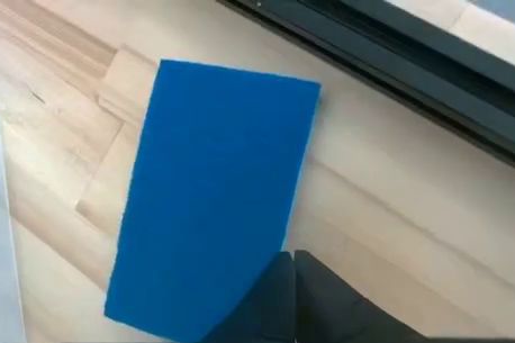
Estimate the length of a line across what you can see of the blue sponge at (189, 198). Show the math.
Real size ≈ 6.3 cm
Endpoints: (132, 184), (287, 222)
Size in the image = √((287 - 132)² + (222 - 184)²) = 160 px
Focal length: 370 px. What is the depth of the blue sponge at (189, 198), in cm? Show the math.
Distance from the camera = focal length × real size / size in the image = 370 × 6.3 / 160 = 14.6 cm
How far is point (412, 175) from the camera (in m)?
0.132
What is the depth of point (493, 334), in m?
0.125
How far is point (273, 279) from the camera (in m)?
0.084
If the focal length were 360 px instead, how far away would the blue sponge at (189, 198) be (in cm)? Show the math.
Distance from the camera = focal length × real size / size in the image = 360 × 6.3 / 160 = 14.2 cm
